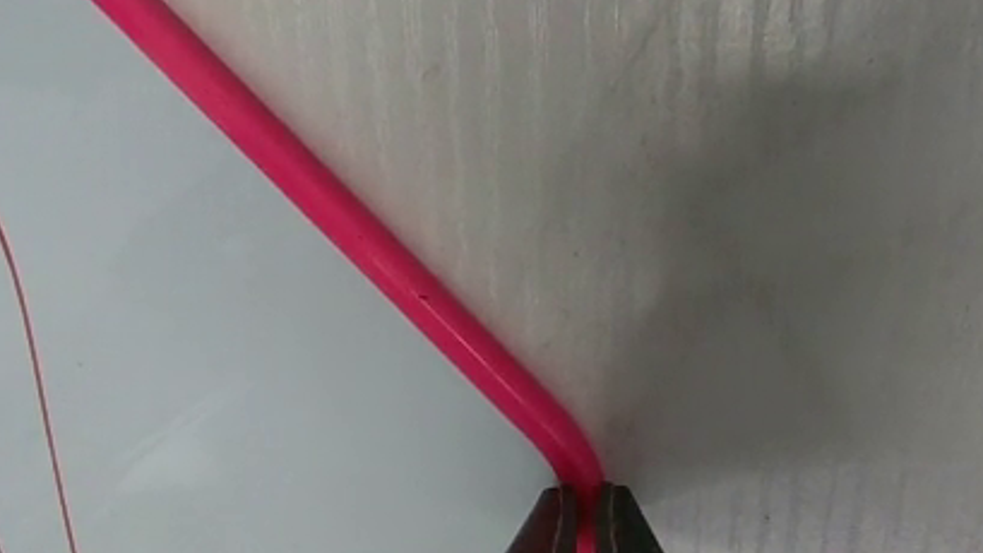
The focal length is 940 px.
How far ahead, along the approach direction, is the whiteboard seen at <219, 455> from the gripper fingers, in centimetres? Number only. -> 2.0
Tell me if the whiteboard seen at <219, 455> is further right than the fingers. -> no
